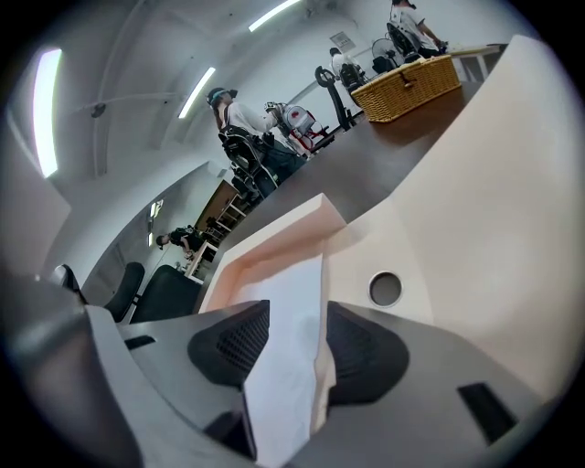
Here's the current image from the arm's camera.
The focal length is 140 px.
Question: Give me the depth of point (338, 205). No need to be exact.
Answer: 0.2 m.

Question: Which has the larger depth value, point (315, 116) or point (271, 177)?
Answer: Point (315, 116).

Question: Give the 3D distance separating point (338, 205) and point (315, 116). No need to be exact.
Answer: 4.2 m.

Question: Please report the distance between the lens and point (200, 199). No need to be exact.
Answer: 4.6 m.

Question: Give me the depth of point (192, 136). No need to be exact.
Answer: 3.1 m.

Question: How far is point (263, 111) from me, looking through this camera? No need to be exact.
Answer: 2.9 m.

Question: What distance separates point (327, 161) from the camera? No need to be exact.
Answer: 0.3 m.

